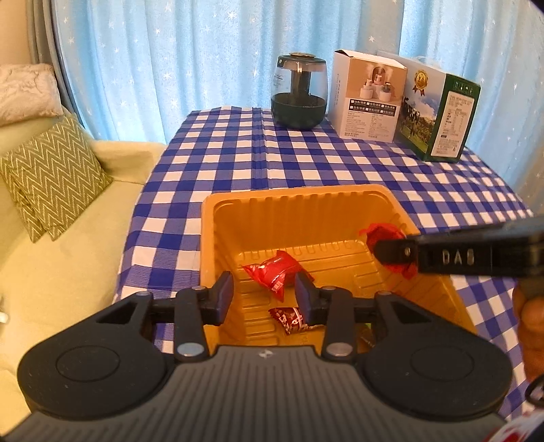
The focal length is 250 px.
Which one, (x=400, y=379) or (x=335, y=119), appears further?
(x=335, y=119)

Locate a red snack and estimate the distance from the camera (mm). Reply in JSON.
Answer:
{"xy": [275, 272], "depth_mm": 227}

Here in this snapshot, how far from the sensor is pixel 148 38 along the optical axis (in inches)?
26.47

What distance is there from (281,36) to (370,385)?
2.714 ft

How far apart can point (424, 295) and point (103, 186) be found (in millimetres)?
1098

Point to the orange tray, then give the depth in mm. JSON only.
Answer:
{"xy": [292, 197], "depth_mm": 262}

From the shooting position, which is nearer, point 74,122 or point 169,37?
point 169,37

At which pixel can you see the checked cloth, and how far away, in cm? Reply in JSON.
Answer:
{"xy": [306, 160], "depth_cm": 43.7}

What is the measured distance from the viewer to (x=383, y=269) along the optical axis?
0.26 metres

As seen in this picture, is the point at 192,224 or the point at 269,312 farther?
the point at 192,224

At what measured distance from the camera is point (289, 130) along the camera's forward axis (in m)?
0.54

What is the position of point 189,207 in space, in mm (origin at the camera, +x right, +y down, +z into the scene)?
(-104, -11, 336)

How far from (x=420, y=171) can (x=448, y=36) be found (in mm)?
521

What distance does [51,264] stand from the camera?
620 millimetres

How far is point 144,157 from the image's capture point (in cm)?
89.2

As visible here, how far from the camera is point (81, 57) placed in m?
0.73

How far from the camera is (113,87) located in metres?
0.85

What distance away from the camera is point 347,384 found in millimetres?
46

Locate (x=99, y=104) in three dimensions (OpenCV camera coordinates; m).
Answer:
(-0.772, -0.512, 0.916)

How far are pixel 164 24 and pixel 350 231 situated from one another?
87.2 centimetres
